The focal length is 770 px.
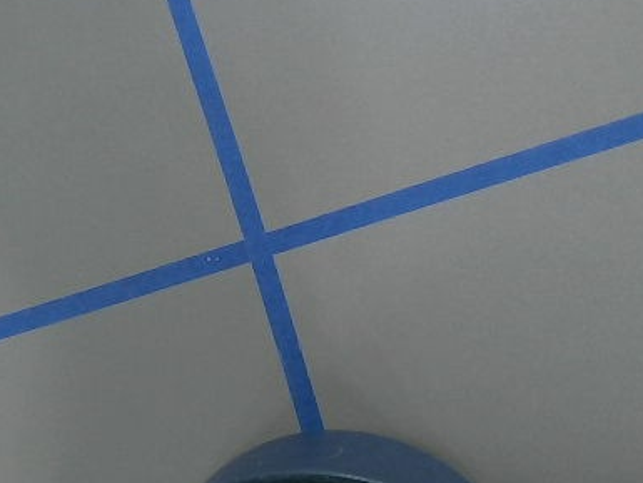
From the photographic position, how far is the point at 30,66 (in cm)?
34.2

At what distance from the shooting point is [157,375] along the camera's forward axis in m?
0.337

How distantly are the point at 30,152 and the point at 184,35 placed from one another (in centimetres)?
8.7

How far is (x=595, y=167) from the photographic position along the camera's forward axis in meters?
0.316

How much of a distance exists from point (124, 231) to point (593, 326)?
0.202m

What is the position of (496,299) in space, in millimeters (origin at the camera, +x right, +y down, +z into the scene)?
(72, 24, 321)

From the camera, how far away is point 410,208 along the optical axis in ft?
1.064

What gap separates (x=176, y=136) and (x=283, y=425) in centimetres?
13.4

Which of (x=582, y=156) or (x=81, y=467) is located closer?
(x=582, y=156)

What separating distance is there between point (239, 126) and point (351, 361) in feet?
0.367

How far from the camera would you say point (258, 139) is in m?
0.331

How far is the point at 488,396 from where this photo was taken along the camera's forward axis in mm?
321

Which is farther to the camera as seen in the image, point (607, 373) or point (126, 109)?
point (126, 109)

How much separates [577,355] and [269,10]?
0.193 metres

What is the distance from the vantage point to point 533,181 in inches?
12.55

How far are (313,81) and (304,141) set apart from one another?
26mm

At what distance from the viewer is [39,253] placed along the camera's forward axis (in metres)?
0.343

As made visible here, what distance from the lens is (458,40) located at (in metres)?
0.322

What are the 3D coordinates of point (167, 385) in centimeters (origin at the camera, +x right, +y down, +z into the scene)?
(-6.8, 6.3, 33.7)

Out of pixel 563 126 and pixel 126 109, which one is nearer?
pixel 563 126

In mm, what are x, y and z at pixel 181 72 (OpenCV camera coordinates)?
(-61, -74, 335)
